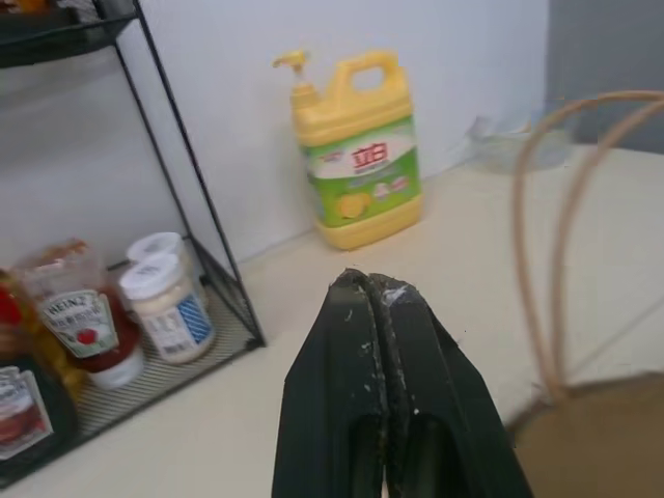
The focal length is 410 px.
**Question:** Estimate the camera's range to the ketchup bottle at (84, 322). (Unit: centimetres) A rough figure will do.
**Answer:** Roughly 38 centimetres from the viewpoint.

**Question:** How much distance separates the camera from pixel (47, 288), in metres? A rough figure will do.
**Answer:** It's about 0.37 metres away.

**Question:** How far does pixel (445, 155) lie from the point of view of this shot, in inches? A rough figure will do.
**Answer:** Roughly 29 inches.

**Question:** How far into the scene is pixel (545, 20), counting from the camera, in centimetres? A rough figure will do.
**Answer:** About 75 centimetres from the camera.

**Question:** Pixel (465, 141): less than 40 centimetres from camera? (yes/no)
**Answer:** No.

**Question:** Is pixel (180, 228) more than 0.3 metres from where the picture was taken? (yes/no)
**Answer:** Yes.

